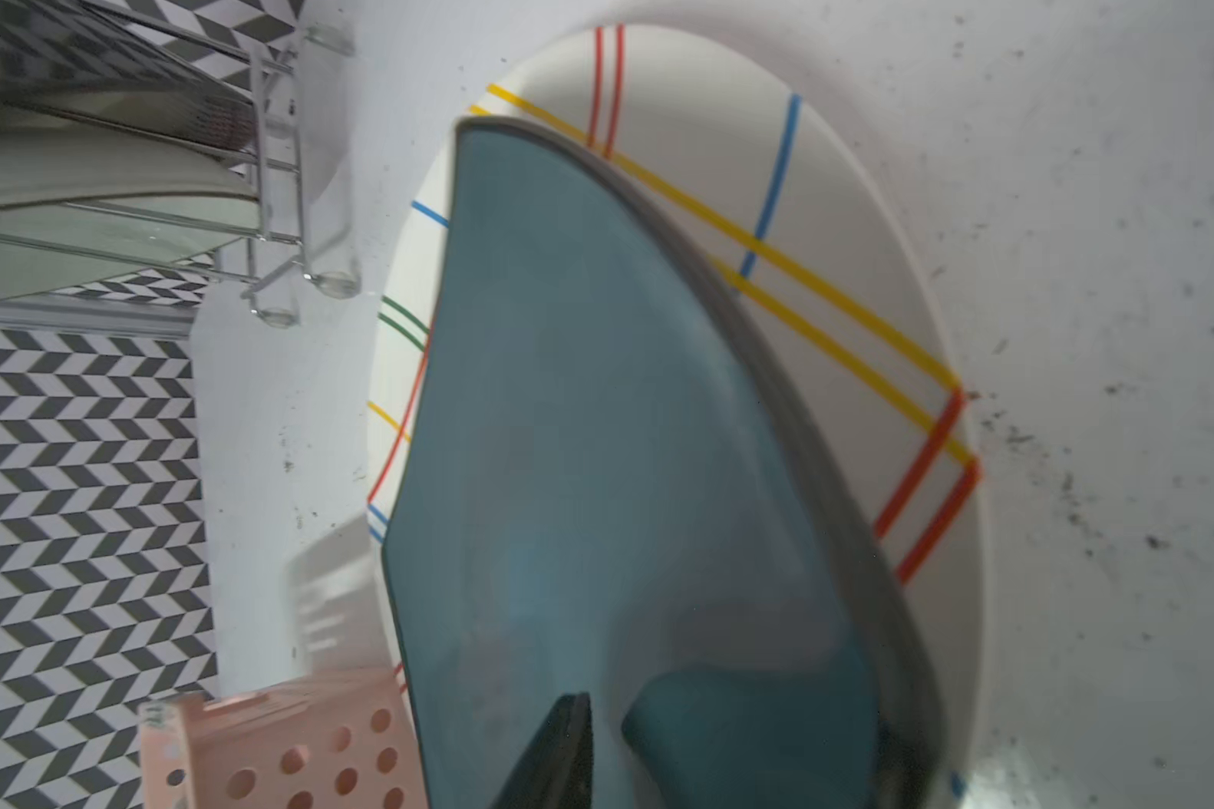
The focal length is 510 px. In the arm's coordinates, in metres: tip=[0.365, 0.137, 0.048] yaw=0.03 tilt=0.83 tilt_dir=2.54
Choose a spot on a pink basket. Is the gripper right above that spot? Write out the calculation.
Pink basket: pixel (285, 772)
Going straight down, the gripper lands at: (745, 631)
Error right in the picture ~ -0.154 m
Error up in the picture ~ -0.075 m
Picture right, in the arm's axes = (cos(yaw), sin(yaw)) = (cos(0.03), sin(0.03)) = (1.000, 0.030)
Picture up, in the arm's axes = (-sin(yaw), cos(yaw)) = (-0.030, 1.000)
Move = error right * picture right + error up * picture up = -0.154 * (1.000, 0.030) + (-0.075) * (-0.030, 1.000) = (-0.152, -0.080) m
Goal = tip + move = (0.365, 0.137) + (-0.152, -0.080) = (0.213, 0.057) m
Distance to move = sqrt((-0.152)**2 + (-0.080)**2) = 0.172 m
Lined up (within 0.02 m)? 0.172 >= 0.02, so no
